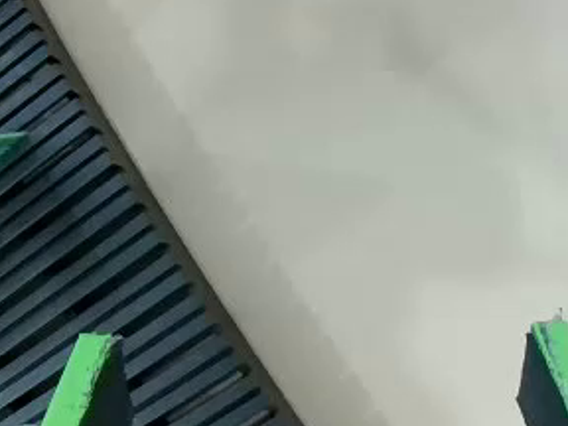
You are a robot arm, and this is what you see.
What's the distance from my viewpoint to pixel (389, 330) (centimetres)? 24.3 cm
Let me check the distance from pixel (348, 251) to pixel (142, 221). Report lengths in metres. 0.071 m
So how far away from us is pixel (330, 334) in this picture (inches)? 9.7 in
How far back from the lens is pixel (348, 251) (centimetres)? 24.7 cm
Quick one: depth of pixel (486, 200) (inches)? 9.4 in
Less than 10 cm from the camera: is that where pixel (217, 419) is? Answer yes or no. No
